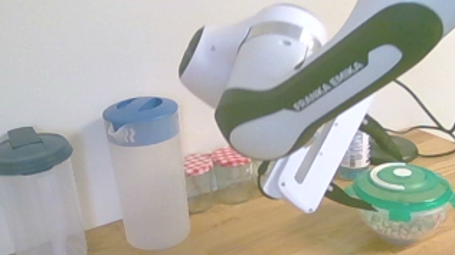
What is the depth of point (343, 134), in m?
0.760
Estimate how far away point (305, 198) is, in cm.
75.2
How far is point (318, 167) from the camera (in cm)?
75.3
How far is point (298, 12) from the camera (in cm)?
61.2
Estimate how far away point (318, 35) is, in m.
0.614
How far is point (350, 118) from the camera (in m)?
0.760
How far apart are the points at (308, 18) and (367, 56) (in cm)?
15.9
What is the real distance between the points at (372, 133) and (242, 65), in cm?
27.0
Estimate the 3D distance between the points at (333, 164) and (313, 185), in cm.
3.9
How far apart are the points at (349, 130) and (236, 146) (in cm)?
22.9
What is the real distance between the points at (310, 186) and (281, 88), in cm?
24.9
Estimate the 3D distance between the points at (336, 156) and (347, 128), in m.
0.040
